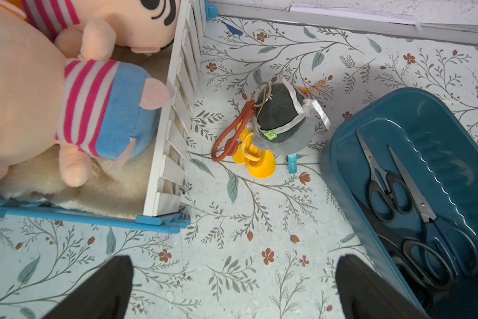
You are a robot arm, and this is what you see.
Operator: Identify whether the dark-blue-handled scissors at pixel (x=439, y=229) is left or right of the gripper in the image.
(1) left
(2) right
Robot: (2) right
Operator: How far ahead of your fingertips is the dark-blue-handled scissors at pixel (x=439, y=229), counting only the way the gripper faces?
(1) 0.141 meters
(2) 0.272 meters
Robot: (1) 0.141 meters
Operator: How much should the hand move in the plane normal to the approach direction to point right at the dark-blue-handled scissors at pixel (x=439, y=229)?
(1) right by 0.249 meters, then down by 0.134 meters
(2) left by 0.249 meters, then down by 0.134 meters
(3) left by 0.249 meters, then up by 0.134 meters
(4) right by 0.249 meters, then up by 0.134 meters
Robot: (1) right by 0.249 meters, then down by 0.134 meters
